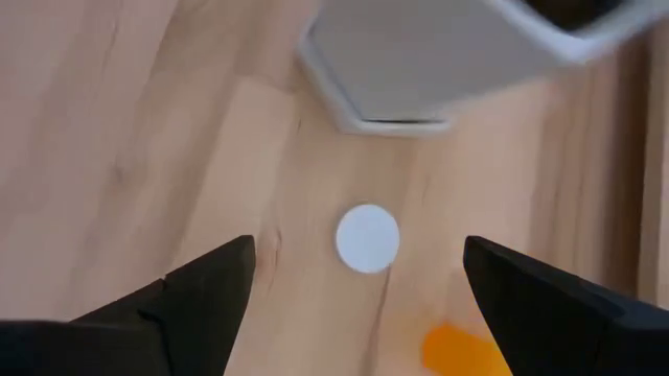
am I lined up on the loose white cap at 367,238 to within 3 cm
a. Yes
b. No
b
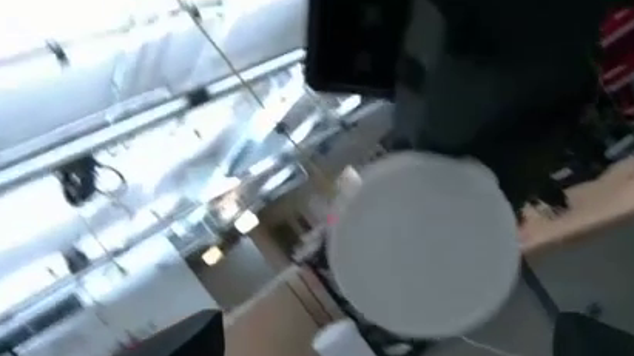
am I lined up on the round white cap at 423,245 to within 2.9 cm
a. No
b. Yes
b
